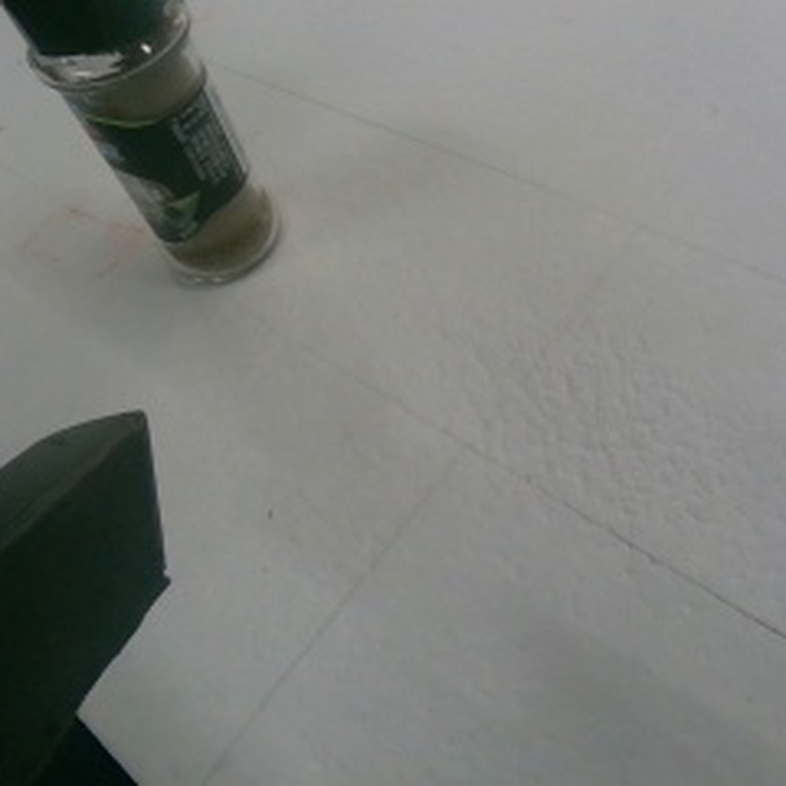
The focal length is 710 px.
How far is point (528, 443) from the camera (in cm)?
18.8
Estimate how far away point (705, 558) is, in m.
0.165
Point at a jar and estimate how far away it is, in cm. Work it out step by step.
Pixel: (168, 139)
Opposite edges: (95, 150), (214, 94)
Span in pixels = √((214 - 95)² + (150 - 94)²) = 132 px
True span ≈ 3.6 cm
Distance from the camera = focal length · true span / span in pixels = 710 · 3.6 / 132 = 19.4 cm
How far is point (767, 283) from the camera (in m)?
0.203
